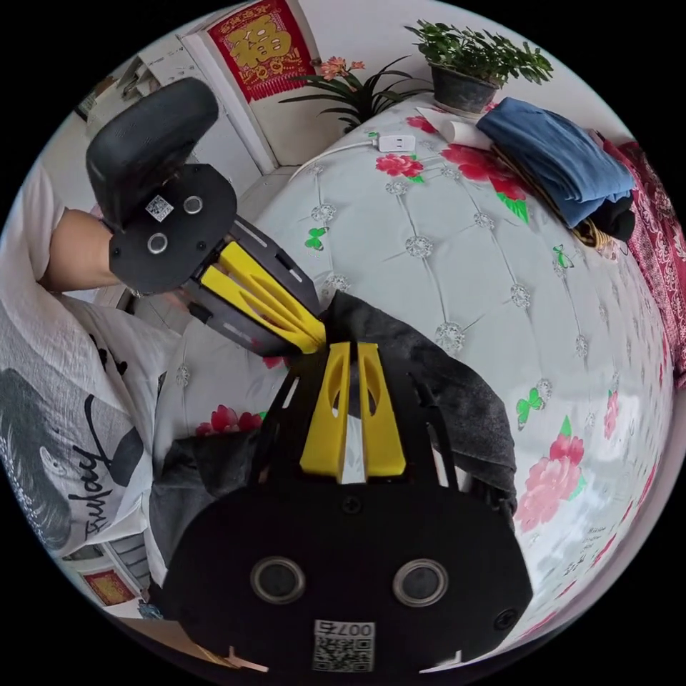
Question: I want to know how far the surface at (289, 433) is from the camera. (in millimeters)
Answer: 69 mm

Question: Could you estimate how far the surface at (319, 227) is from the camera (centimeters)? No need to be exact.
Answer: 21 cm

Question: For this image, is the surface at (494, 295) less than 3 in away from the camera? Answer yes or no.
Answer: no

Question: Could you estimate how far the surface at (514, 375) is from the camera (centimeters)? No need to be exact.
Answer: 16 cm

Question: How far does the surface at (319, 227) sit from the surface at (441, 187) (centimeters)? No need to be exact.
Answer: 18 cm

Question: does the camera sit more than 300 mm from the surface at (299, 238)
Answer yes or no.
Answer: no

